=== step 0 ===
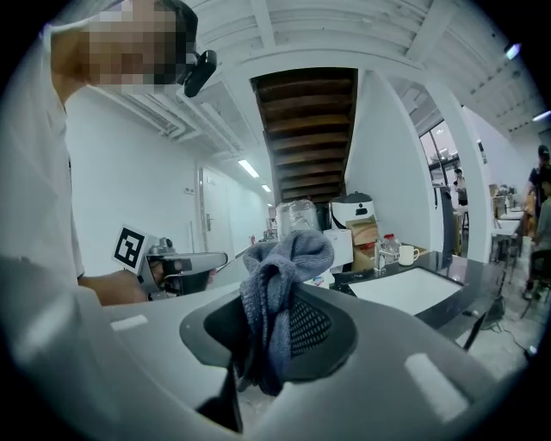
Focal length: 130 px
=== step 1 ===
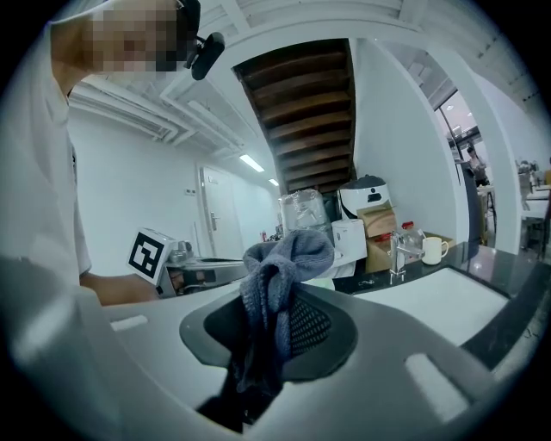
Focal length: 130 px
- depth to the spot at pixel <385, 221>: 0.92 m
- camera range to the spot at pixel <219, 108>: 1.50 m
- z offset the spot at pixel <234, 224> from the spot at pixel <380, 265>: 2.07 m
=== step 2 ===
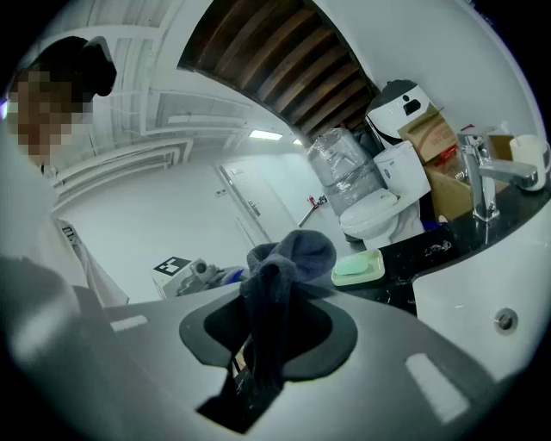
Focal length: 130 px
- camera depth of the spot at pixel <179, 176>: 1.69 m
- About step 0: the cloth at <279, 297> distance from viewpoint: 0.08 m
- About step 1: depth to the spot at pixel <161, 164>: 1.40 m
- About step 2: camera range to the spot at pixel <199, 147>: 2.04 m
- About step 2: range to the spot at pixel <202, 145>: 2.05 m
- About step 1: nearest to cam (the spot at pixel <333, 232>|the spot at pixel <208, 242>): the spot at pixel <333, 232>
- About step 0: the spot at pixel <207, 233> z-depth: 2.15 m
